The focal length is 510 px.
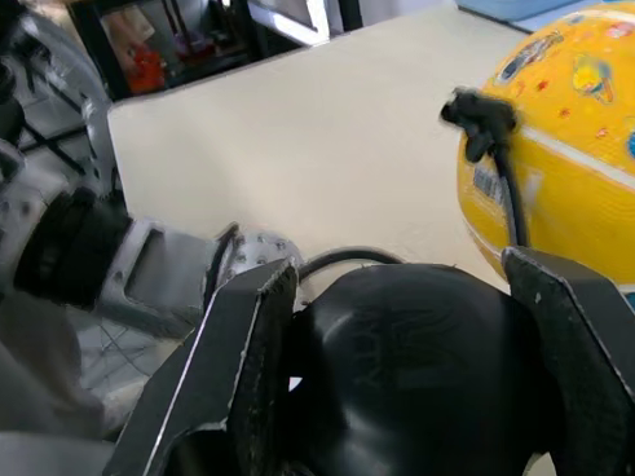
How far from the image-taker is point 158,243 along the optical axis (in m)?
0.282

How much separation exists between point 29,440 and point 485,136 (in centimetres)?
40.5

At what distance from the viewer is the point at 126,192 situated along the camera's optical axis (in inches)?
21.38

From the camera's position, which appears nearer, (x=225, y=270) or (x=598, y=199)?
(x=598, y=199)

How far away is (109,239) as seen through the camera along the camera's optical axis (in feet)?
0.890

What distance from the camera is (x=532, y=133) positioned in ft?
0.725

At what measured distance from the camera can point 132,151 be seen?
24.35 inches

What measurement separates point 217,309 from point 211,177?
0.464 meters

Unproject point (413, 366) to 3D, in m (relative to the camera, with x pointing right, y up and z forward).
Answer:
(0.014, -0.019, 0.073)

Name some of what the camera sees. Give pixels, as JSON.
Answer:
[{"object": "needle", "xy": [475, 119]}]

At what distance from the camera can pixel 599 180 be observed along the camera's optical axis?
0.674 ft

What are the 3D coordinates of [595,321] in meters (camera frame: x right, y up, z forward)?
(0.038, -0.011, 0.066)

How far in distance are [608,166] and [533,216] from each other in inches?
1.52

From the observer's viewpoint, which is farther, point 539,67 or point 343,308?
point 539,67

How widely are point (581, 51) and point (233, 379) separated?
8.88 inches

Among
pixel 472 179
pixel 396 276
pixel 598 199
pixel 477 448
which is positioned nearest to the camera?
pixel 477 448

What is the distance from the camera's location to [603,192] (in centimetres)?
20.6

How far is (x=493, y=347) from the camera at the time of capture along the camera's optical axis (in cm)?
7.5
